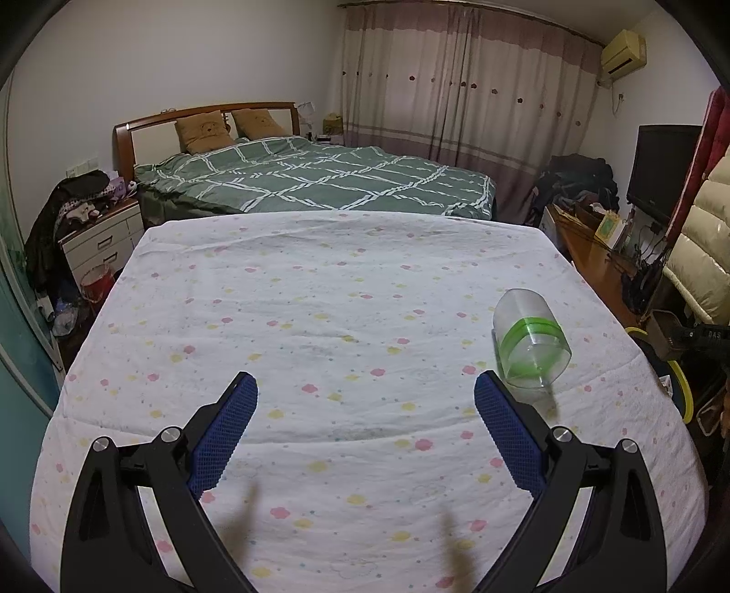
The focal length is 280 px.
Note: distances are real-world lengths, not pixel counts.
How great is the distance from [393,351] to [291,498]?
130 mm

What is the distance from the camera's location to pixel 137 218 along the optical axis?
1283 millimetres

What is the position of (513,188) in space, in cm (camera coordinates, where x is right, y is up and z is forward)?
(158.0, 117.0, 245.8)

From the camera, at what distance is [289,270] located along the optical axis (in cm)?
28.7

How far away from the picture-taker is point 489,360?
21.3 centimetres

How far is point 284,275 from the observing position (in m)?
0.28

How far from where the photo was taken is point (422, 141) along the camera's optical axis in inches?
106.11

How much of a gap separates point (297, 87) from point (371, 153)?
150.0 centimetres

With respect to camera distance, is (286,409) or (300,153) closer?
(286,409)

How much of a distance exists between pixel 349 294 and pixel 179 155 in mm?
2110

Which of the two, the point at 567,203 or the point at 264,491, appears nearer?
the point at 264,491

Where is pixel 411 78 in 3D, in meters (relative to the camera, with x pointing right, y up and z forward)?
(0.542, 2.454, 2.343)

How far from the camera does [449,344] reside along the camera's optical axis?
225 mm

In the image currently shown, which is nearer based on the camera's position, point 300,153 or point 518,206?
point 300,153

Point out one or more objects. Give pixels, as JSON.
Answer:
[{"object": "green band", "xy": [529, 340]}]

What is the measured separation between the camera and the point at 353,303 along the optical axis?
25.5cm

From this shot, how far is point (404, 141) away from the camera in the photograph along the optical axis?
277.5 cm

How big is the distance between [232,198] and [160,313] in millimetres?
981
